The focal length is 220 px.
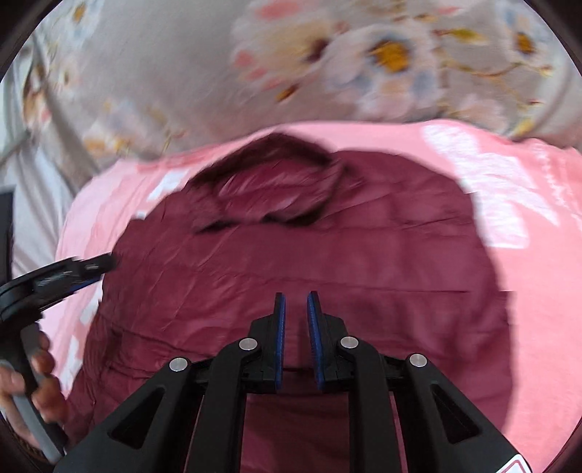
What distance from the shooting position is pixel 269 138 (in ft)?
0.92

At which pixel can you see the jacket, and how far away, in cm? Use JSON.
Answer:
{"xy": [291, 262], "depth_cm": 21.1}

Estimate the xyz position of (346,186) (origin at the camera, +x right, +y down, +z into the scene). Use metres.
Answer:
(0.061, -0.065, 0.242)

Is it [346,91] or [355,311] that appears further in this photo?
[346,91]

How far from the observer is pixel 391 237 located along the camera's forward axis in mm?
186

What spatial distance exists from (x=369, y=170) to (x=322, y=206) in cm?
7.4

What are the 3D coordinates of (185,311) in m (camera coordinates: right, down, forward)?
(-0.111, 0.069, 0.207)

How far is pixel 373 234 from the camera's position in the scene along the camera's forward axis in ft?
0.64

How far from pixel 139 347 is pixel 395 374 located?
247 mm

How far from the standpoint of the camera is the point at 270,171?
307mm

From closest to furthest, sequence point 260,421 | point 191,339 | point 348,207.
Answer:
point 260,421
point 191,339
point 348,207

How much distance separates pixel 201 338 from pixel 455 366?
21.3cm

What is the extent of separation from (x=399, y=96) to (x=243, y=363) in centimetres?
42.9

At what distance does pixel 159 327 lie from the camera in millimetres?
198

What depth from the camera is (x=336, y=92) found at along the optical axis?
31.9 cm

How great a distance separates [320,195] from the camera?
0.23m

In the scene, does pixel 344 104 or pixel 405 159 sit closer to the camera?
pixel 405 159

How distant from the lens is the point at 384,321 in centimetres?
15.0
